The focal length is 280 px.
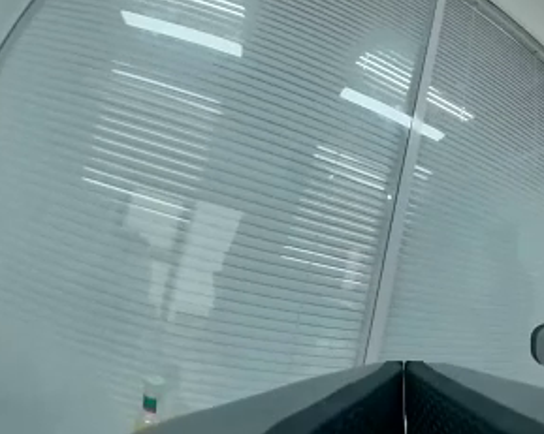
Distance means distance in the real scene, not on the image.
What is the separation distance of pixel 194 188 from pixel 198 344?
31.6 cm

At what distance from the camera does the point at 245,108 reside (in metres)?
0.650

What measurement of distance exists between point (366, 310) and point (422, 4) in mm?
975

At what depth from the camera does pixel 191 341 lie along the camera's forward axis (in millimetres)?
593

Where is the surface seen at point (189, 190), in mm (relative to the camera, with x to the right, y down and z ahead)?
(-171, -53, 625)

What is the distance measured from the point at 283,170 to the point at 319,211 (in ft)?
0.396

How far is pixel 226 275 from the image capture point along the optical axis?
0.613m

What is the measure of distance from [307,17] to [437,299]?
82.6 centimetres

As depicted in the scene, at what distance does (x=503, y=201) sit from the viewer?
66.2 centimetres

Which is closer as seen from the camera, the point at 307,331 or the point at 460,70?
the point at 307,331

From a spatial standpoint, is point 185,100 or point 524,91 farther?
point 524,91

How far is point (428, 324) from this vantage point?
612 mm

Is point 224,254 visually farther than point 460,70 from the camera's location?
No

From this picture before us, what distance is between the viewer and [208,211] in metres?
0.624

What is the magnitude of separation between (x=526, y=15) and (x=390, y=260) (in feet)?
4.321

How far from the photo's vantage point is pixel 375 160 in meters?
0.656

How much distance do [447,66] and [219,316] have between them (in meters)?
0.924

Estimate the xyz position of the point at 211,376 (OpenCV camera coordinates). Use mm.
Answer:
(-145, 327, 586)

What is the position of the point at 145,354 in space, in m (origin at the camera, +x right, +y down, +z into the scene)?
(-0.274, 0.270, 0.583)

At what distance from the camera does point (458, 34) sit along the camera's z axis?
0.723 metres

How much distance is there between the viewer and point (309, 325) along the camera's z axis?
611 millimetres
